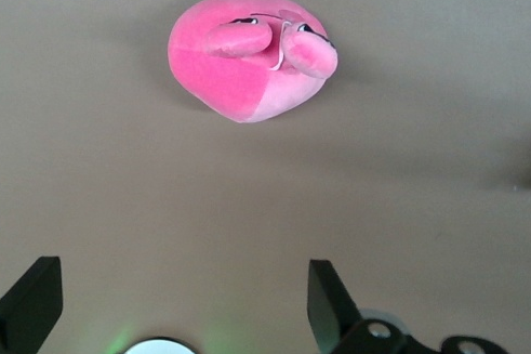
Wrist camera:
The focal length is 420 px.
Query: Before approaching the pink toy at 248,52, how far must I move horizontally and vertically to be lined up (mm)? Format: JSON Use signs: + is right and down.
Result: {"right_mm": 42, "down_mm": -109}
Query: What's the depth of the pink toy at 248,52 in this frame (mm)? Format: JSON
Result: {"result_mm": 368}
